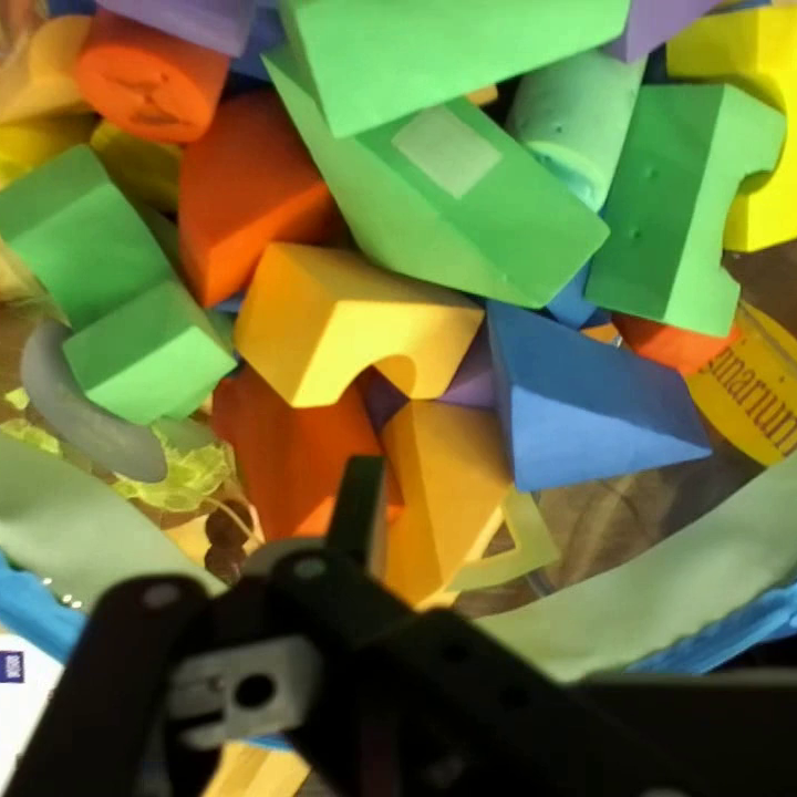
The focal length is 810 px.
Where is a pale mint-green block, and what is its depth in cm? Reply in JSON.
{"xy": [572, 112], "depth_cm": 24.9}
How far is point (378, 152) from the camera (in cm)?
23.1
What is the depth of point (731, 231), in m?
0.29
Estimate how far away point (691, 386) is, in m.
0.36
